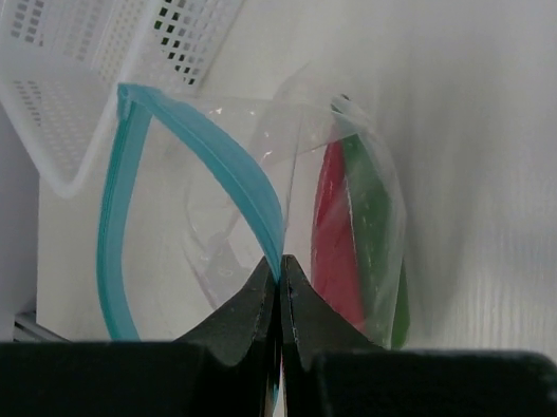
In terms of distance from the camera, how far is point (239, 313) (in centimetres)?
9.3

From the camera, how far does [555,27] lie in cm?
22.5

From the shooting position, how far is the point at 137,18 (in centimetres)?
46.5

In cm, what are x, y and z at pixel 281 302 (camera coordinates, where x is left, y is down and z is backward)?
(-0.1, 2.3, -10.2)

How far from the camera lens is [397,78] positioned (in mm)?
283

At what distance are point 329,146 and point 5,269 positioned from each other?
61.8 cm

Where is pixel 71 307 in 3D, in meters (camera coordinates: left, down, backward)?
(0.287, 0.138, -0.579)

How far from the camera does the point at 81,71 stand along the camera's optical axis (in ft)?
1.684

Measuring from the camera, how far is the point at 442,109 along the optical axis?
264 millimetres

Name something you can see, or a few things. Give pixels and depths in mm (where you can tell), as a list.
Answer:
- zip strip (242, 176)
- tub (89, 44): 506 mm

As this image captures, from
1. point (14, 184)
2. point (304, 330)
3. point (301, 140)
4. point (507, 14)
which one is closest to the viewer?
point (304, 330)

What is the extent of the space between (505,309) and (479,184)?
0.077m

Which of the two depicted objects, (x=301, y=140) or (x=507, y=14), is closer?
(x=507, y=14)

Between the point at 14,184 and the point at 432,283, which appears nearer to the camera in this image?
the point at 432,283

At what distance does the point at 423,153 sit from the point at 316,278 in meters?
0.122

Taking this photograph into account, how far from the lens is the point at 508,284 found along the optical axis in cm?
24.1

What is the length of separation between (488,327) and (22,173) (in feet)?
2.336

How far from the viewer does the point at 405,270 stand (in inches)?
11.09
